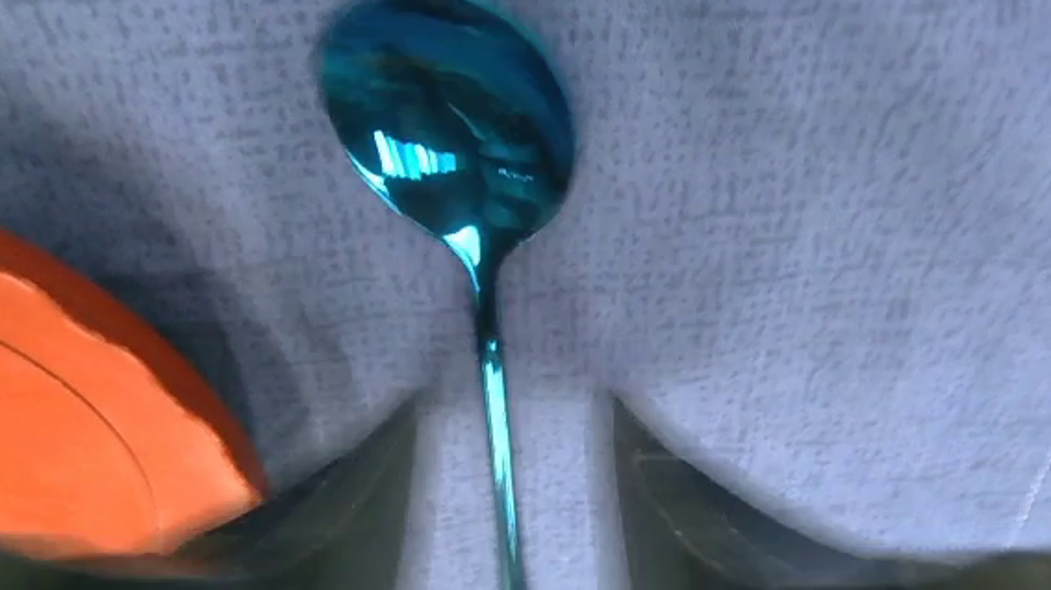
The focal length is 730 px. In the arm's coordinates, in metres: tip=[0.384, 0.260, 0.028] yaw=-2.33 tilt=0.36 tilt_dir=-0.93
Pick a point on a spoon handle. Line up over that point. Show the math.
Spoon handle: pixel (492, 405)
Spot straight below the gripper: (511, 387)
Error right in the image ≈ -0.004 m
Error up in the image ≈ -0.004 m
Image right, in the arm's axes = (cos(yaw), sin(yaw)) = (cos(-2.33), sin(-2.33)) = (-0.688, -0.725)
Image up, in the arm's axes = (-sin(yaw), cos(yaw)) = (0.725, -0.688)
Move = error right · image right + error up · image up = -0.004 · (-0.688, -0.725) + (-0.004) · (0.725, -0.688) = (0.000, 0.006) m
Target = tip + move = (0.384, 0.260) + (0.000, 0.006) = (0.384, 0.266) m
Length of the move = √(0.000² + 0.006²) = 0.006 m
Already lined up (within 0.02 m)? 0.006 < 0.02, so yes
